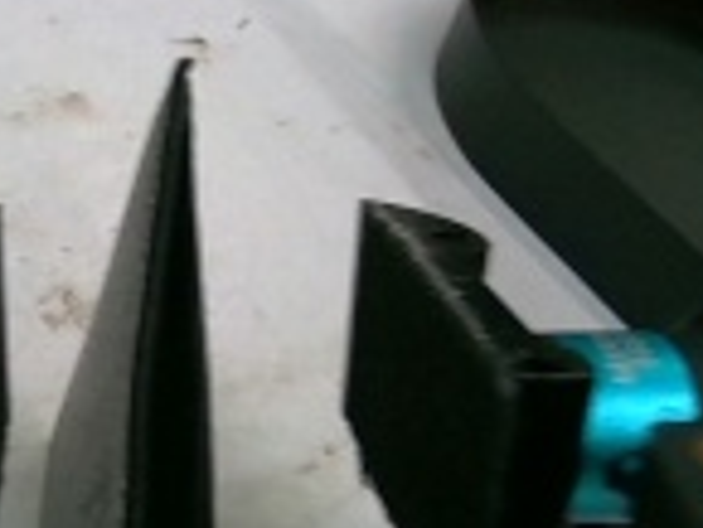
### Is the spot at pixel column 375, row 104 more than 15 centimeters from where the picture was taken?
yes

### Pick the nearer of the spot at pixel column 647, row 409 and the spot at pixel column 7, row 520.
the spot at pixel column 647, row 409

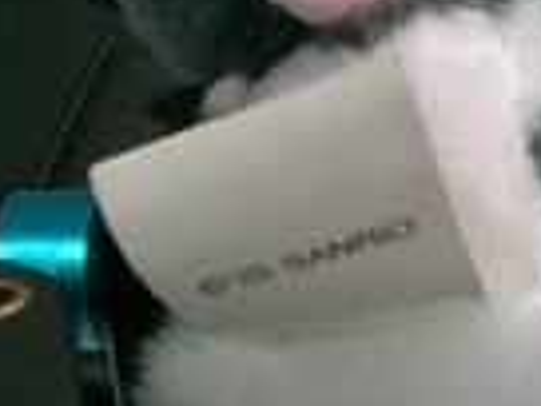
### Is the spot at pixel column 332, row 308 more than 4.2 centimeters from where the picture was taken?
yes

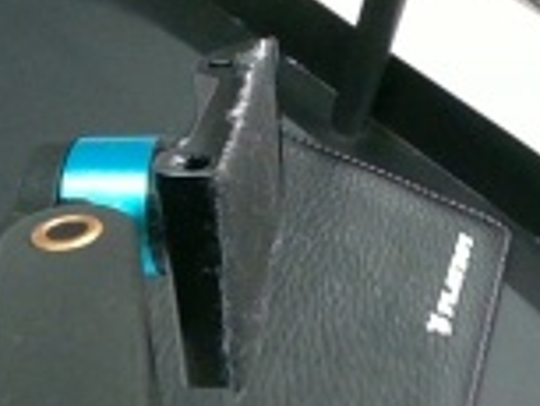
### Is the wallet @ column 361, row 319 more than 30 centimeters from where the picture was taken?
no

